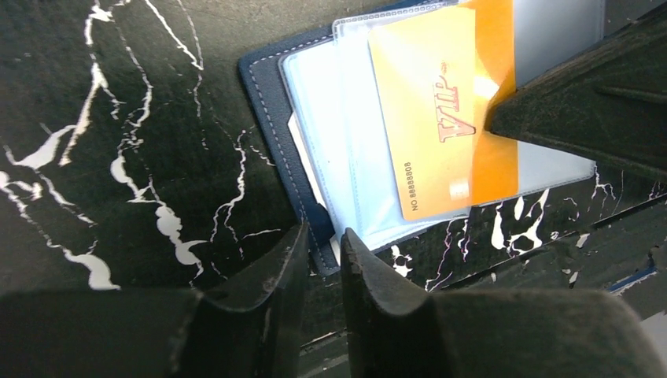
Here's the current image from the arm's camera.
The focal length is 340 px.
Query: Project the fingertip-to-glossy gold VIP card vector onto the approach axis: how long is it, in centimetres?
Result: roughly 3.9cm
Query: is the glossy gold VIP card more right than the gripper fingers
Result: yep
